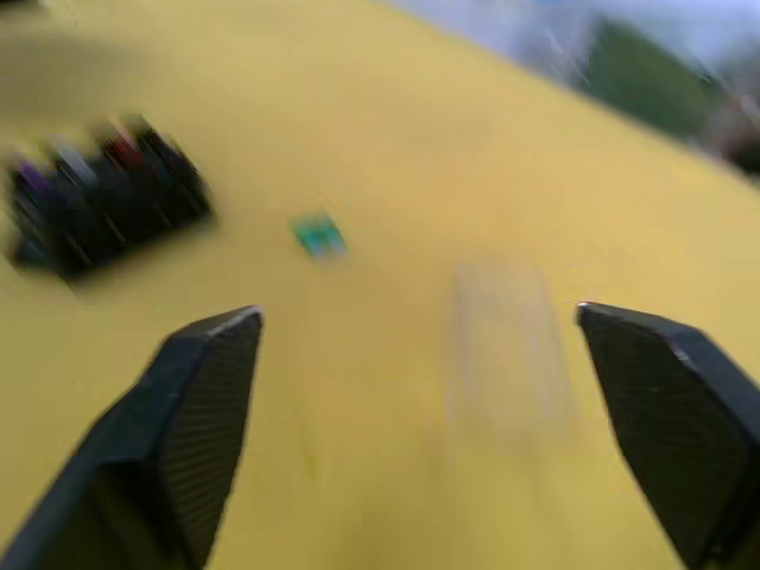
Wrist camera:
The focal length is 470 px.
1. How wide do my fingers need to spread to hold the box (cm)? Reply in plain English.
My estimate is 4.5cm.
2. distance from the green fuse to the box (cm)? Reply in plain English.
Around 8.4cm, point to point.
3. Please identify which of the green fuse and the box is nearest the camera. Reply in plain English.
The box is closer to the camera.
